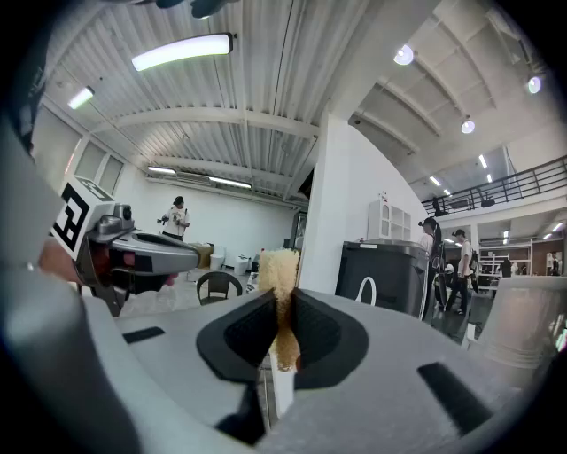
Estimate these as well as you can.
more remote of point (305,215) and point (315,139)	Point (305,215).
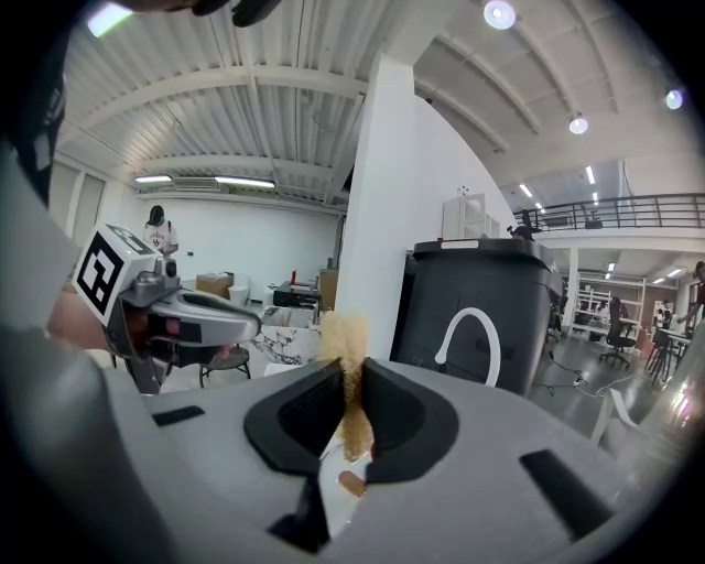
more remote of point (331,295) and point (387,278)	Point (331,295).
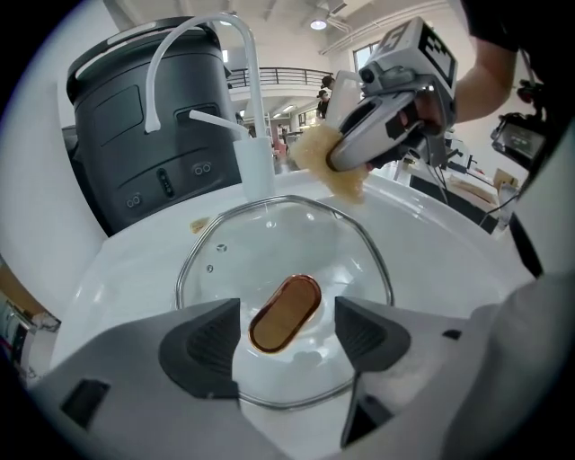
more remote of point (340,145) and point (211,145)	Point (211,145).
